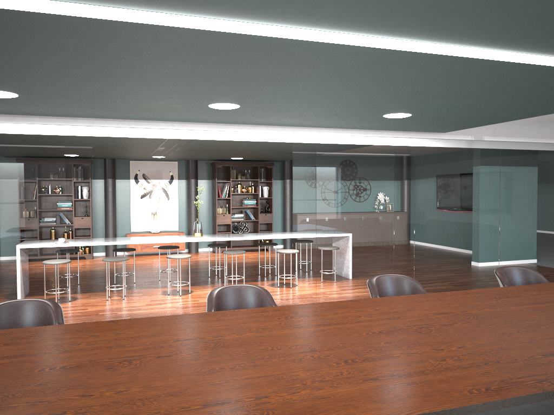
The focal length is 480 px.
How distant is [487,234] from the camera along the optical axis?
19.9 ft

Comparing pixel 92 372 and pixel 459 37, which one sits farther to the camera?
pixel 459 37

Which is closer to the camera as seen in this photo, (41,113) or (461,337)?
(461,337)

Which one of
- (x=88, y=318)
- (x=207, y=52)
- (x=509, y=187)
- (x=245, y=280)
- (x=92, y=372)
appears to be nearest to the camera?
(x=92, y=372)

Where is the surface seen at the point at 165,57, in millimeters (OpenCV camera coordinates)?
(-561, -758, 2421)

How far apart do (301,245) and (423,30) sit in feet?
11.4

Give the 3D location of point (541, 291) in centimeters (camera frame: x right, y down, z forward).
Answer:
(169, 54, 307)

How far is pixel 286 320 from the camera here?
7.89 feet

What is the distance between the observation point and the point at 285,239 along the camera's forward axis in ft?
36.7

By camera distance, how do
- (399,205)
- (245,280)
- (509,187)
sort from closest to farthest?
(399,205), (509,187), (245,280)

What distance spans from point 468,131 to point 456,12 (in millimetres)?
4322

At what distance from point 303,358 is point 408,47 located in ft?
4.79

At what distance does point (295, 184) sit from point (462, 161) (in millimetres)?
2217

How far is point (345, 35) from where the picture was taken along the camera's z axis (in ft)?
6.75

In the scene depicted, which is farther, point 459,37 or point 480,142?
point 480,142

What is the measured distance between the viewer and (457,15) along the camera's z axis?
1.85 meters

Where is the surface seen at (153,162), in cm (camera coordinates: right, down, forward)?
(-267, -96, 1035)

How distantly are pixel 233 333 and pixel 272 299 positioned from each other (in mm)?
784

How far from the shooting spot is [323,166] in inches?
209

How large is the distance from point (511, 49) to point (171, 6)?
1614 mm

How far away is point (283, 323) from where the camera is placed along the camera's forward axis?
2356mm

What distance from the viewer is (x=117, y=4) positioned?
5.66 feet

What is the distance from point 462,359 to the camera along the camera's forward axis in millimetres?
1844
